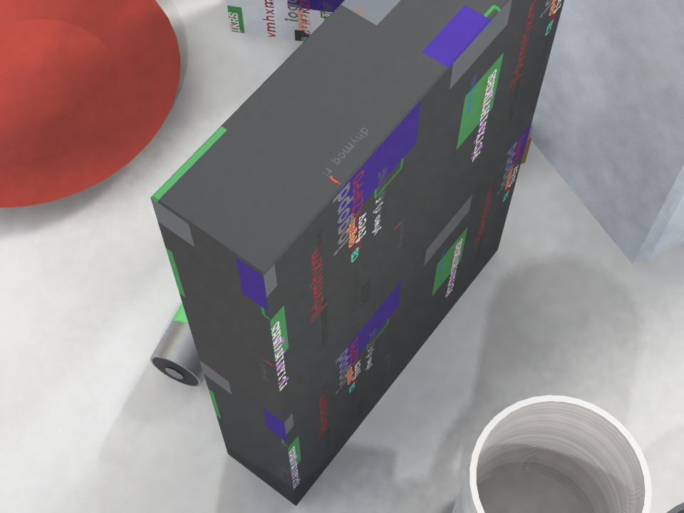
Seen from the camera, the box at pixel 349,215 lies at a depth of 0.39 metres.
From the lens, the surface at 140,468 is about 0.61 metres away.
The estimated depth of the surface at 15,89 from the camera is 0.73 metres.
